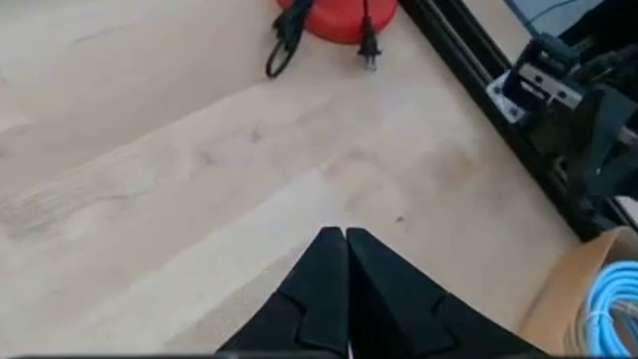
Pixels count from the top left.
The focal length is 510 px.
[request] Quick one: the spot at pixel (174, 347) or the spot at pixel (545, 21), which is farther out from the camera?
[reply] spot at pixel (545, 21)
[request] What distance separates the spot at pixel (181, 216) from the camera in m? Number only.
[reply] 0.391
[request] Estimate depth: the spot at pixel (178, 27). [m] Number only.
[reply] 0.455
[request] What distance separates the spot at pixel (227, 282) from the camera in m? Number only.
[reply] 0.388
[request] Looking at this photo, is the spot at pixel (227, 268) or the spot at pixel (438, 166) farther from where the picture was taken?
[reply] spot at pixel (438, 166)
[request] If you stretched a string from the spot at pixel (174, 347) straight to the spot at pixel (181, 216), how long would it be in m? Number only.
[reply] 0.095
